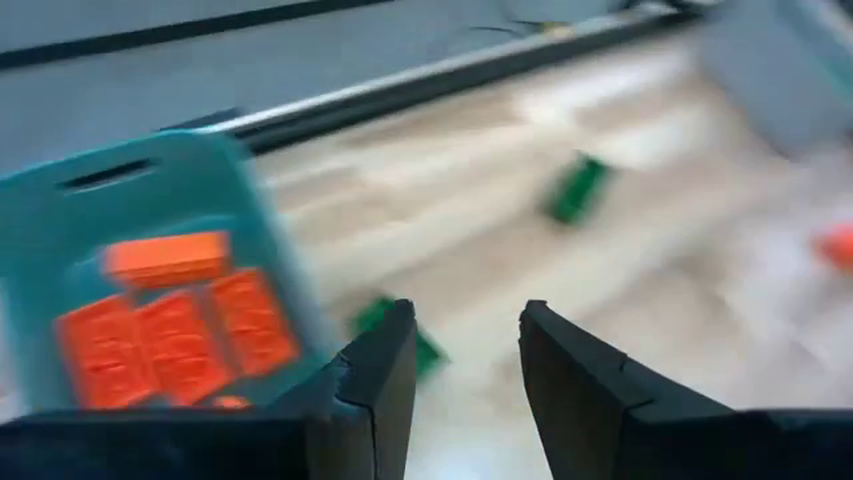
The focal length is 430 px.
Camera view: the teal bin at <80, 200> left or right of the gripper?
left
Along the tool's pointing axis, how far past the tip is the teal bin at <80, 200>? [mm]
151 mm
